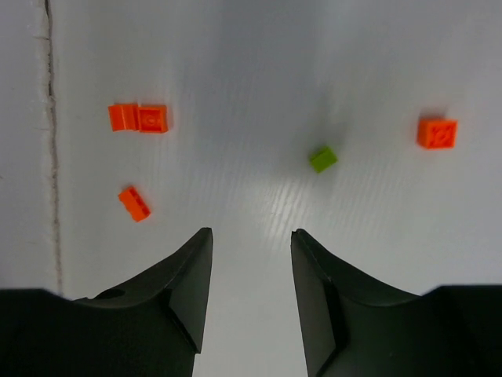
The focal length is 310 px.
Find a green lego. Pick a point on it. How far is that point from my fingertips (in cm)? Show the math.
Where the fingertips would meet: at (250, 237), depth ≈ 14.9 cm
Green lego: at (321, 160), depth ≈ 19.3 cm
Forward = object depth − fingertip depth = 19.3 − 14.9 = 4.4 cm
Right of the fingertips ≈ 4.3 cm
Down from the fingertips ≈ -4.1 cm
Straight-line distance = √(forward² + right² + down²) = √(4.4² + 4.3² + (-4.1)²) = 7.4 cm
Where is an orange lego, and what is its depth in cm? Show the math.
Location: (133, 202)
Edges: (124, 190), (144, 218)
Size in pixels = √((144 − 124)² + (218 − 190)²) = 34 px
Physical size ≈ 2.4 cm
Distance from the camera = focal length × physical size / size in pixels = 310 × 2.4 / 34 = 21.9 cm
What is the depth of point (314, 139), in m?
0.193
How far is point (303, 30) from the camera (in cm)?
17.1
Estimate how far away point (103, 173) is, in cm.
21.3
